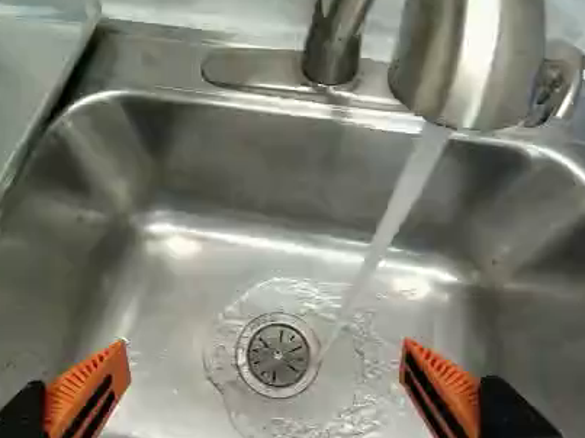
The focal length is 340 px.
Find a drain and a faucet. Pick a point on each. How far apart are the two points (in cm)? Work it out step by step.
Drain: at (275, 350), depth: about 45.6 cm
Faucet: at (469, 67), depth: about 11.1 cm
Difference in the image plane: about 18.0 cm
Depth difference = 45.6 - 11.1 = 34.5 cm
Straight-line distance = sqrt(difference in the image plane^2 + depth difference^2) = sqrt(18.0^2 + 34.5^2) = 38.9 cm
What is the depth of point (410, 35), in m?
0.12
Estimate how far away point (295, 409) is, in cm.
43.2
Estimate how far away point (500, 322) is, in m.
0.40
